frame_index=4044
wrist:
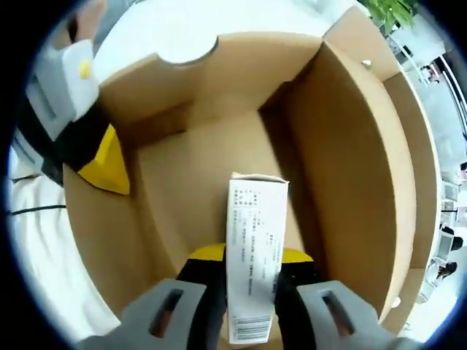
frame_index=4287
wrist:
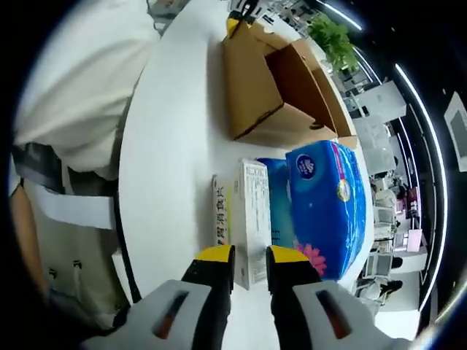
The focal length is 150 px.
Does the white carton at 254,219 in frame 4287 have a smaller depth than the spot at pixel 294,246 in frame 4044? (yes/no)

Yes.

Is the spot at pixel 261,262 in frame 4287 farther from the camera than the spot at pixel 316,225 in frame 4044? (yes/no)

No.

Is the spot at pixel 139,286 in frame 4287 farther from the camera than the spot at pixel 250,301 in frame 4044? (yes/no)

Yes.

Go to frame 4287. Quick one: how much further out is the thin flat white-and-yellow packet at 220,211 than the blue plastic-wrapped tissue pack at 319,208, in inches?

Approx. 1.3 inches.

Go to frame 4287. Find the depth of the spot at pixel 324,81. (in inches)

Approx. 14.2 inches.

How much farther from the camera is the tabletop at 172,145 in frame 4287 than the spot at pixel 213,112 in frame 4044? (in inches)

1.9 inches.

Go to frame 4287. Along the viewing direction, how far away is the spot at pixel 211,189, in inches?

Approx. 6.9 inches.

